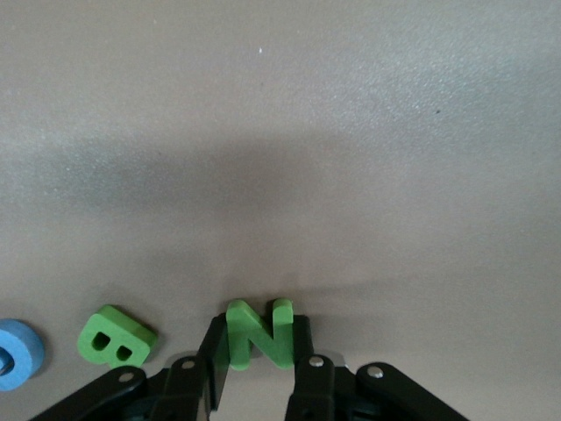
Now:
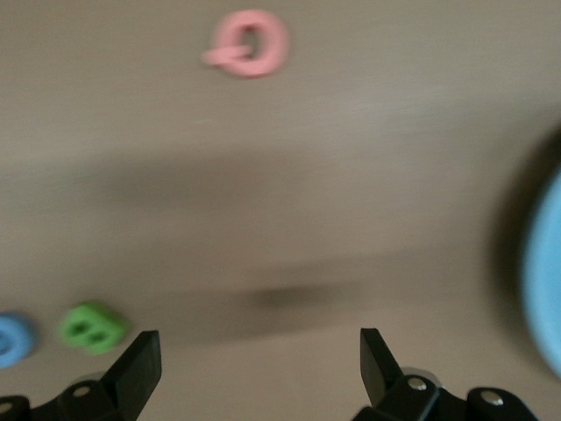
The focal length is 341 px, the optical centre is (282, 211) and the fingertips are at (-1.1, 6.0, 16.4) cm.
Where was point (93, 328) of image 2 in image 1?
[119, 341]
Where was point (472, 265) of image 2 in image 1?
out of view
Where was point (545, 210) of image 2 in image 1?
out of view
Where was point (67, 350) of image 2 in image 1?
[89, 367]
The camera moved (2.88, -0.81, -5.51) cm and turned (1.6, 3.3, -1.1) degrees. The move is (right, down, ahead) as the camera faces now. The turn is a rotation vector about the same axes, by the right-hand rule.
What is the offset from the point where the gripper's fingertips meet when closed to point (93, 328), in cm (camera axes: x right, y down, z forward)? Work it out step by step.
In image 1: (119, 341)
Lens distortion: small
Without the rotation = (119, 341) rotated by (-1.6, -3.3, 1.1) degrees = (89, 353)
Shift in y = 353 - 328 = 25 px
Pixels from centre = 353 - 211 = 142 px
Depth = (focal length * move down - pixels from centre * move ahead) / shift = (341 * (-0.81) - 142 * (-5.51)) / 25 = (-276.21 - (-782.42)) / 25 = 506.21 / 25 = 20.2 cm
Right of the camera = (x - centre x) * depth / focal length = (93 - 282) * 20.2 / 341 = -11.2 cm
Down from the camera = (y - centre y) * depth / focal length = (328 - 211) * 20.2 / 341 = 6.9 cm
Offset = (right, down, depth) - fingertips = (-11.2, 6.9, 20.2) - (-1.1, 6.0, 16.4) = (-10.1, 0.9, 3.8) cm
If I closed now, would that point be between the fingertips? no
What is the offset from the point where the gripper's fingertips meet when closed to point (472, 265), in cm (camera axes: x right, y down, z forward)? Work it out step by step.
In image 1: out of view, so can't triangulate
Depth ~ 20.8 cm
Right of the camera = (x - centre x) * depth / focal length = (472 - 282) * 20.8 / 341 = 11.6 cm
Down from the camera = (y - centre y) * depth / focal length = (265 - 211) * 20.8 / 341 = 3.3 cm
Offset = (right, down, depth) - fingertips = (11.6, 3.3, 20.8) - (-1.1, 6.0, 16.4) = (12.7, -2.7, 4.4) cm
If I closed now, would that point be between the fingertips? no
